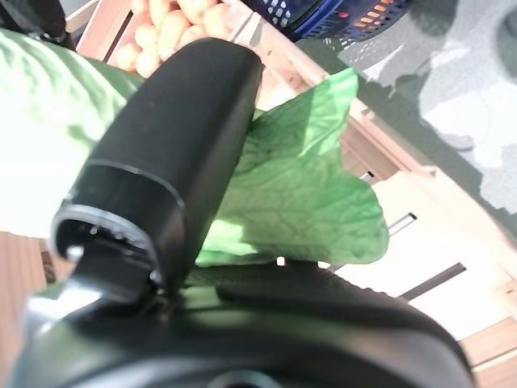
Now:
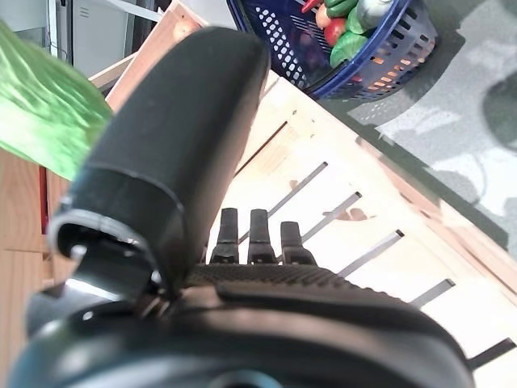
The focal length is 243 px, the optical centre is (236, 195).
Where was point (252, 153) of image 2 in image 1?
hidden
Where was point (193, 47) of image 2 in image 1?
on the gripper
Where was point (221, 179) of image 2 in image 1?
on the gripper
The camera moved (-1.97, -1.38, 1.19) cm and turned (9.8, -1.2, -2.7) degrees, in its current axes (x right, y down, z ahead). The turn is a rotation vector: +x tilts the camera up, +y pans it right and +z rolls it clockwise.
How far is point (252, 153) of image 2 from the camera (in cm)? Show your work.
Same point in image 1: hidden, so can't triangulate
Depth: about 42.1 cm
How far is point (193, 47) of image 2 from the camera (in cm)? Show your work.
Same point in image 1: it moves with the camera, so can't triangulate
Depth: about 7.6 cm
